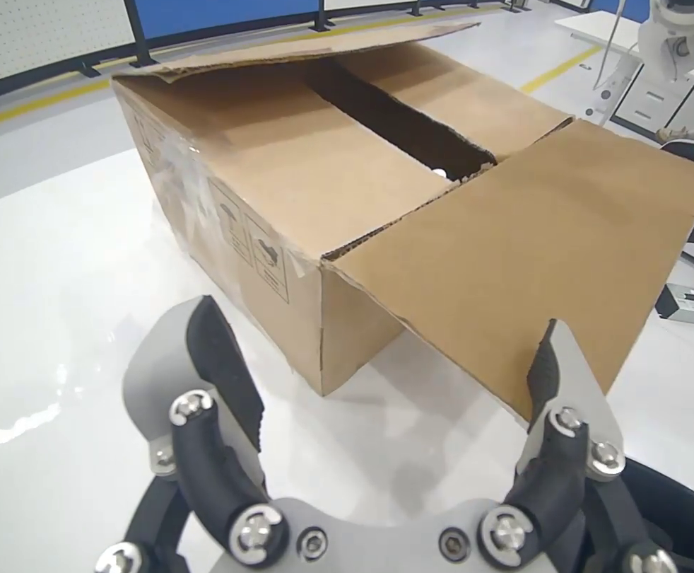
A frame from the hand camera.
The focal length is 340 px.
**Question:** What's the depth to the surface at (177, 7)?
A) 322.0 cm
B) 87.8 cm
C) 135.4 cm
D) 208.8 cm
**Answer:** D)

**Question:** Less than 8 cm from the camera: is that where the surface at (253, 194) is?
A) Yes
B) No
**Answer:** B)

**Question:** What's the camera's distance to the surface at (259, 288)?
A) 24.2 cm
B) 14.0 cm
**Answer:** A)

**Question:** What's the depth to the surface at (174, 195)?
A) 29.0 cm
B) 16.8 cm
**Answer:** A)

